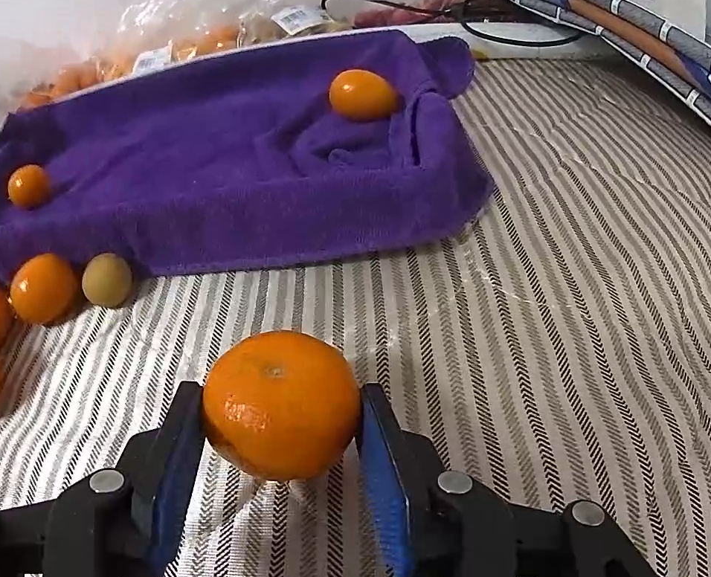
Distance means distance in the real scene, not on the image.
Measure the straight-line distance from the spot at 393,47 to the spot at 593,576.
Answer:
approximately 12.6 inches
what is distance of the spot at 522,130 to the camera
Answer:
approximately 10.1 inches
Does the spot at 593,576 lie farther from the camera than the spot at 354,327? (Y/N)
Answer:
N
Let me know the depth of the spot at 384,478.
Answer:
approximately 3.4 inches
